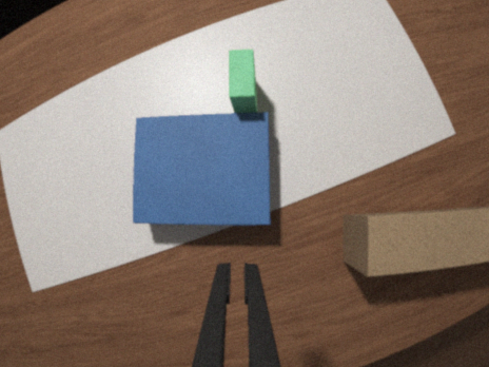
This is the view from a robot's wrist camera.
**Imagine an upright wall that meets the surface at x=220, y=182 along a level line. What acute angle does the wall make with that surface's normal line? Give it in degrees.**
0 deg

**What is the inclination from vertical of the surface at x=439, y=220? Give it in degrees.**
90 deg

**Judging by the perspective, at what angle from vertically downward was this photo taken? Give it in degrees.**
6 deg

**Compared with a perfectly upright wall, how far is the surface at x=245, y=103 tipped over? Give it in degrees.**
0 deg

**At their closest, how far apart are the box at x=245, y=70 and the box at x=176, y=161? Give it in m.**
0.005 metres

